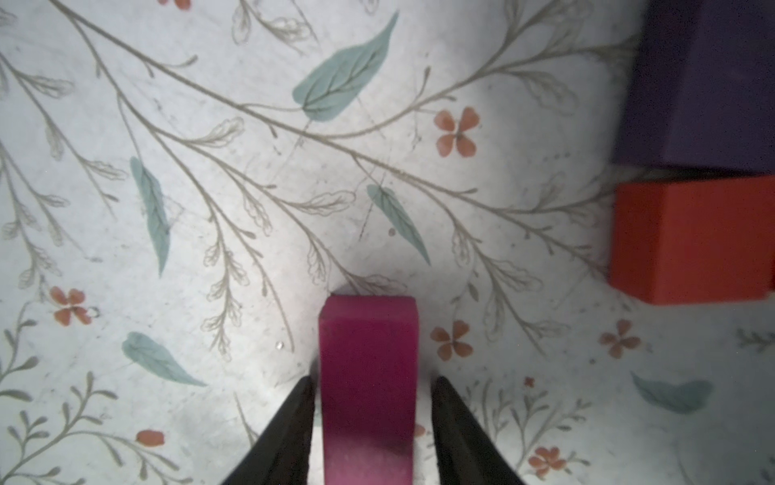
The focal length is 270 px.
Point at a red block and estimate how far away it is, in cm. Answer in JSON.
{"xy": [691, 239], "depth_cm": 6.6}
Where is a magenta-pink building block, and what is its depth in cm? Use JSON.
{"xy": [368, 357], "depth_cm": 7.6}
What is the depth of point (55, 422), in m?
0.10
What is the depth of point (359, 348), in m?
0.08
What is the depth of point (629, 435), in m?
0.09
